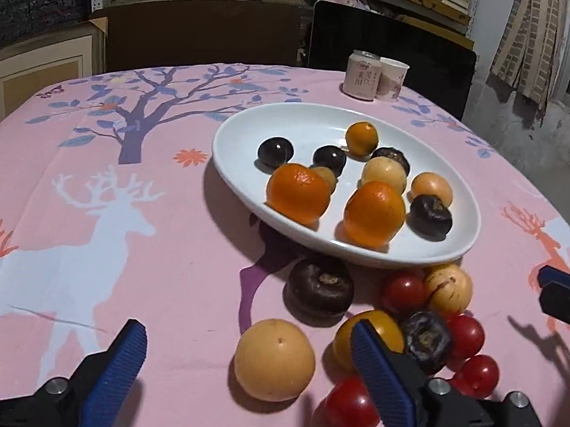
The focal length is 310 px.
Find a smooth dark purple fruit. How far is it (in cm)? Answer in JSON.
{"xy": [275, 150], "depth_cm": 25.9}
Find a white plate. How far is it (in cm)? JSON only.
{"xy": [309, 126], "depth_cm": 33.8}
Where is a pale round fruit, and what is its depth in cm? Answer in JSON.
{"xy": [275, 360], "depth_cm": 12.7}
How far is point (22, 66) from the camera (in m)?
0.889
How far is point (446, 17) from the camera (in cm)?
102.8
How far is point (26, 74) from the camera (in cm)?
91.5
